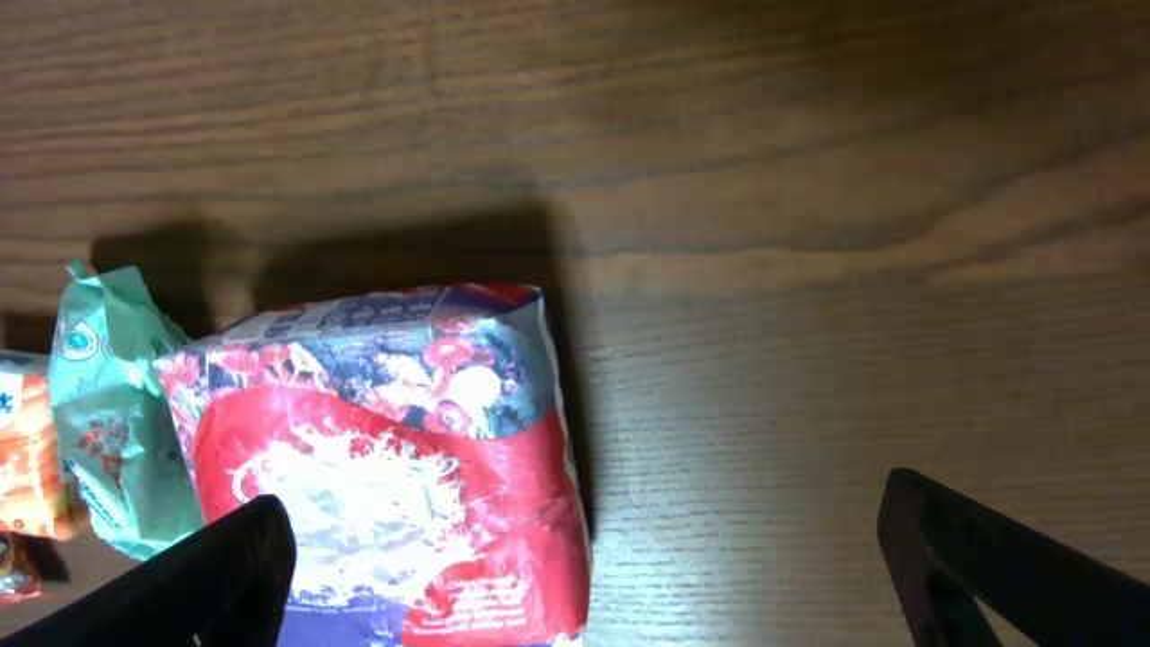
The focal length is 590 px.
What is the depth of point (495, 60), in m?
0.207
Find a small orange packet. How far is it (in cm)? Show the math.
Location: (42, 505)
Endpoints: (44, 356), (44, 536)
Span in the image = 536 − 356 = 180 px
Actual span ≈ 7.5 cm
Distance = focal length × actual span ÷ span in the image = 590 × 7.5 ÷ 180 = 24.6 cm
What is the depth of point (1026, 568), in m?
0.065
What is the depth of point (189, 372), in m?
0.184
